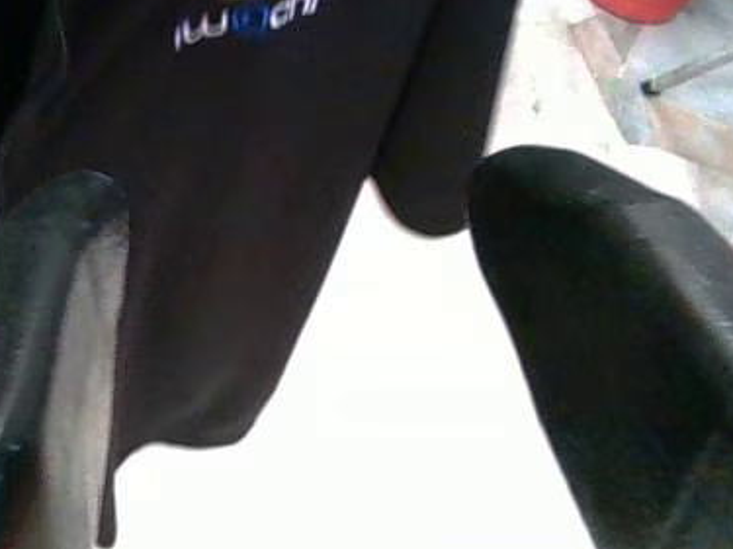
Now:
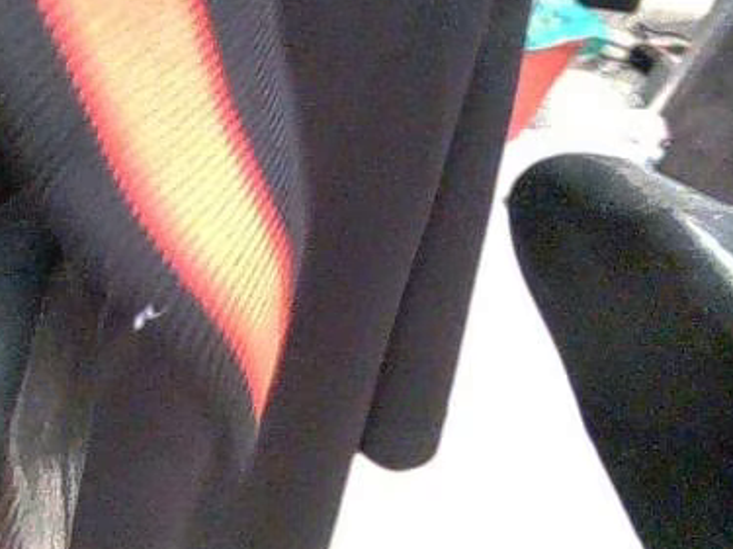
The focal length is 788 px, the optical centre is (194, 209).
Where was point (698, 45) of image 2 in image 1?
out of view
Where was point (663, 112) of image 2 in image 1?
out of view
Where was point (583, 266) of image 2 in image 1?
on the gripper
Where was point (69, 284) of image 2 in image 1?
on the gripper
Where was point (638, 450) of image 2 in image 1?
on the gripper
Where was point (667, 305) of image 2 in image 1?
on the gripper
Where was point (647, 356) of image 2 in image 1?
on the gripper
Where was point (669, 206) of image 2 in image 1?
on the gripper
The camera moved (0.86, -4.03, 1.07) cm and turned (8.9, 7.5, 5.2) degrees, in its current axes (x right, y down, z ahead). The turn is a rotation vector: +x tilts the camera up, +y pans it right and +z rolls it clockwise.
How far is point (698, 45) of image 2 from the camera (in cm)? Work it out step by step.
Match in image 1: out of view, so can't triangulate
Estimated depth ≈ 88.3 cm
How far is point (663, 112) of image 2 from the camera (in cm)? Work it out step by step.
Match in image 1: out of view, so can't triangulate
Estimated depth ≈ 90.9 cm
